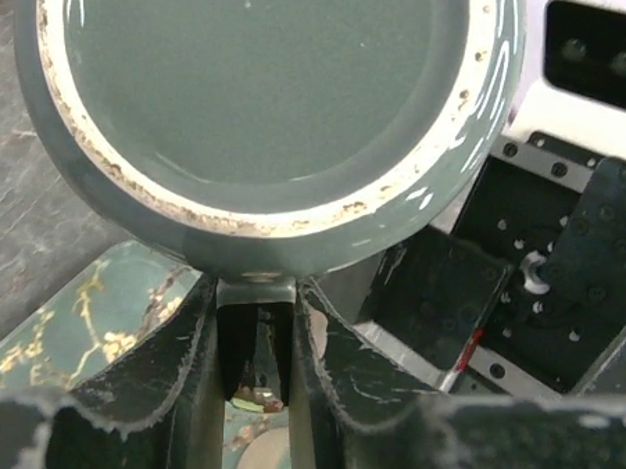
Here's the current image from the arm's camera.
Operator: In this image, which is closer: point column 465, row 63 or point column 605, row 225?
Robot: point column 465, row 63
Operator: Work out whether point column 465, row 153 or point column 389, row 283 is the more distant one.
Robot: point column 389, row 283
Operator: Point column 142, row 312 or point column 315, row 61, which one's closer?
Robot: point column 315, row 61
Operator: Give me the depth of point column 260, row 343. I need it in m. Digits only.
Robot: 0.118
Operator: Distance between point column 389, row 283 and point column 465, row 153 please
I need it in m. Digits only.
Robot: 0.161
